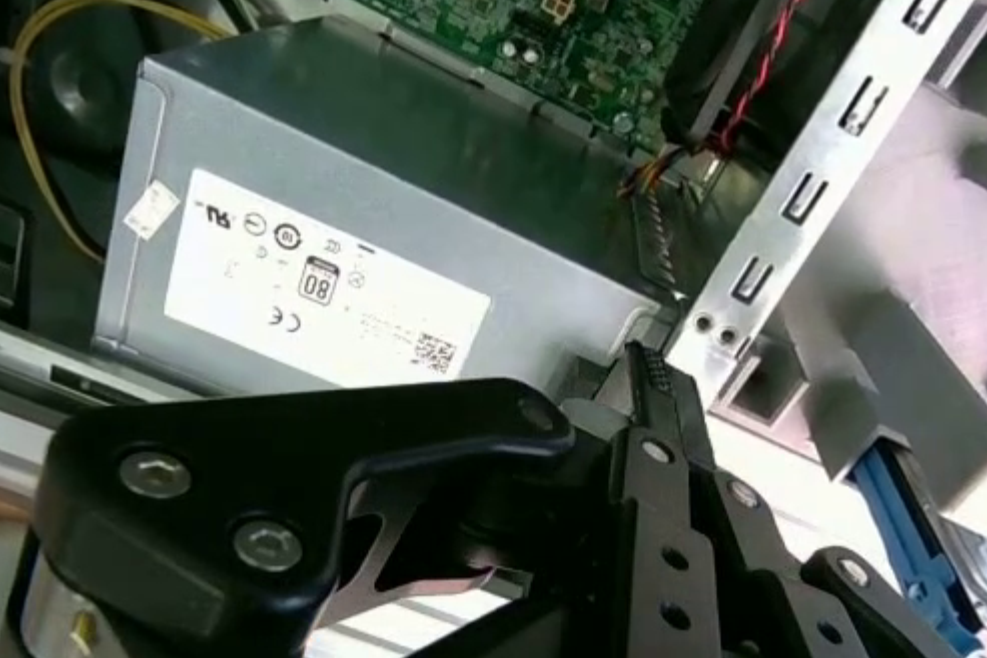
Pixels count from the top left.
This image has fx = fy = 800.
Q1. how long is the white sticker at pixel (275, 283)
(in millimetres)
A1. I'd say 77 mm.

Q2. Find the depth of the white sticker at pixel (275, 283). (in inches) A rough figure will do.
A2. 8 in.

